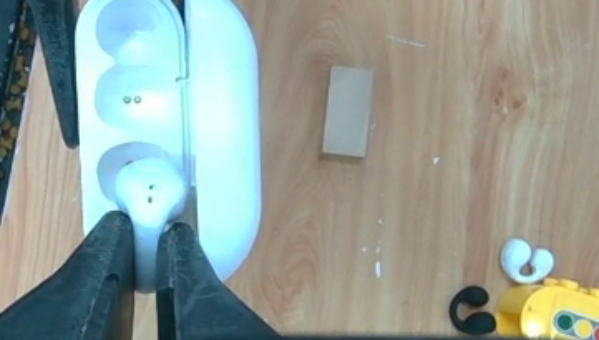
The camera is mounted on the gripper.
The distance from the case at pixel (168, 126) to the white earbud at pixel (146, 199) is 17 millimetres.
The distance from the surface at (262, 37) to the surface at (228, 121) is 284 millimetres.
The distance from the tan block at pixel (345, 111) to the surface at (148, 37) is 261 millimetres.
